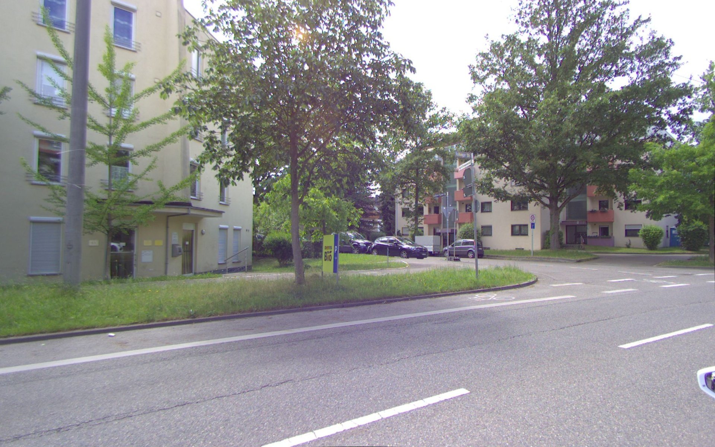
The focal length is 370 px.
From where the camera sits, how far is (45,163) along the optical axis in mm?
17076

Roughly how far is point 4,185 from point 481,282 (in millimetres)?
16806

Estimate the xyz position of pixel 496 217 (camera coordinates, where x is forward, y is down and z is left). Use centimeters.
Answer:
(4247, -92, -1581)

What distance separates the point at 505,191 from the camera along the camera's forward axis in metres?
34.0

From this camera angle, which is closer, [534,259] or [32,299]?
[32,299]

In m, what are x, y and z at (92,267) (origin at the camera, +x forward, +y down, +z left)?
(14.64, 1.57, 10.69)

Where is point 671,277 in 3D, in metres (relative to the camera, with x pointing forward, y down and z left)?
(13.54, 1.82, -11.50)

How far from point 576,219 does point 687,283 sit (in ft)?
104

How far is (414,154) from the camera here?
33629 millimetres

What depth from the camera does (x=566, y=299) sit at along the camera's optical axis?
8.97 meters

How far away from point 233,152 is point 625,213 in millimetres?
42284

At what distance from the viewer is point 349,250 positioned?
2631 cm

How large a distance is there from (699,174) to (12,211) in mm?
34304

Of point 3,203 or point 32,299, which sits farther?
point 3,203

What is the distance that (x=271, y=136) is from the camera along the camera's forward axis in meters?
7.88

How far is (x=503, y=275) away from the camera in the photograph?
12.3 m

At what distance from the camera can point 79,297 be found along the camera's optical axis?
7381mm

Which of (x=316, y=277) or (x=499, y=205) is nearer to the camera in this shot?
(x=316, y=277)

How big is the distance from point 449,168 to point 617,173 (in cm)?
1515

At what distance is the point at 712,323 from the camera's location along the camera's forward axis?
6322mm

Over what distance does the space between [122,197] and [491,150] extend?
27339mm

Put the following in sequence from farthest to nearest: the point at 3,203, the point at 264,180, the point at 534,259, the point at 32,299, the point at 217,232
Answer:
1. the point at 264,180
2. the point at 534,259
3. the point at 217,232
4. the point at 3,203
5. the point at 32,299

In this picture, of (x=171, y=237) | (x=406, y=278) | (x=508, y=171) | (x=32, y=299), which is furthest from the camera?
(x=508, y=171)
